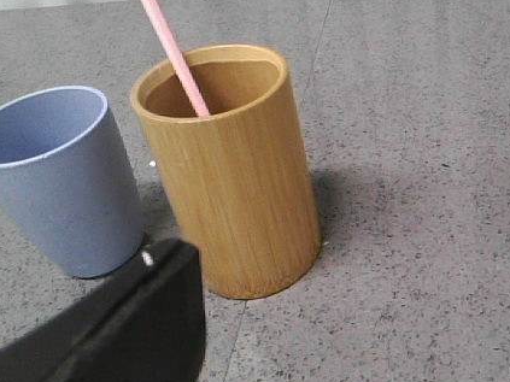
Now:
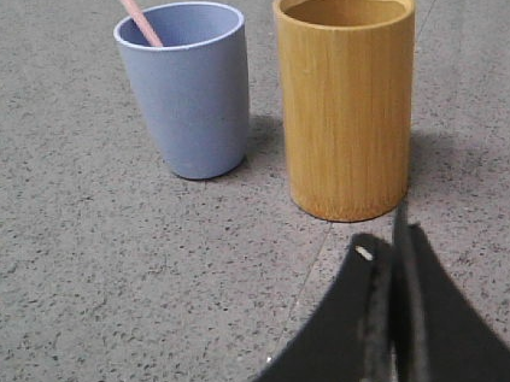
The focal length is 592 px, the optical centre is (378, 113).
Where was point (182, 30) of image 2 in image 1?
[44, 121]
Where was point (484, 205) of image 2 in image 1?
[400, 245]
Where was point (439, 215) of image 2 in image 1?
[356, 267]
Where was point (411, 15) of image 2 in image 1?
[285, 80]
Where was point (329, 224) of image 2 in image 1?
[243, 304]
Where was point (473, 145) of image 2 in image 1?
[383, 175]
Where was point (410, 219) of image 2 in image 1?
[327, 279]
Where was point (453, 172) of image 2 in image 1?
[367, 212]
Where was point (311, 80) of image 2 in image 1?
[188, 173]
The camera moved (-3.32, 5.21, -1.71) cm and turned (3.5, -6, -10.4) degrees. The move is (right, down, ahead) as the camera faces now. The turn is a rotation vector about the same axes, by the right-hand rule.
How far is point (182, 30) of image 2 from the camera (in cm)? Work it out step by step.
In image 1: (44, 121)
Lens distortion: small
With the camera's turn undone = (44, 121) rotated by (-3.5, 6, 10.4) degrees = (122, 104)
Parallax in y = 104 - 30 = 74 px
Pixels from centre = 104 - 113 = -9 px
Depth = (focal length · move down - pixels from centre · move ahead) / parallax = (592 · 5.21 - (-9) · (-1.71)) / 74 = (3084.32 - 15.39) / 74 = 3068.93 / 74 = 41.5 cm
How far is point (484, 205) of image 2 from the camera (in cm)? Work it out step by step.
In image 1: (400, 245)
Lens distortion: small
With the camera's turn undone = (400, 245) rotated by (-3.5, 6, 10.4) degrees = (435, 292)
Parallax in y = 292 - 205 = 87 px
Pixels from centre = 292 - 113 = 179 px
Depth = (focal length · move down - pixels from centre · move ahead) / parallax = (592 · 5.21 - 179 · (-1.71)) / 87 = (3084.32 - (-306.09)) / 87 = 3390.41 / 87 = 39.0 cm
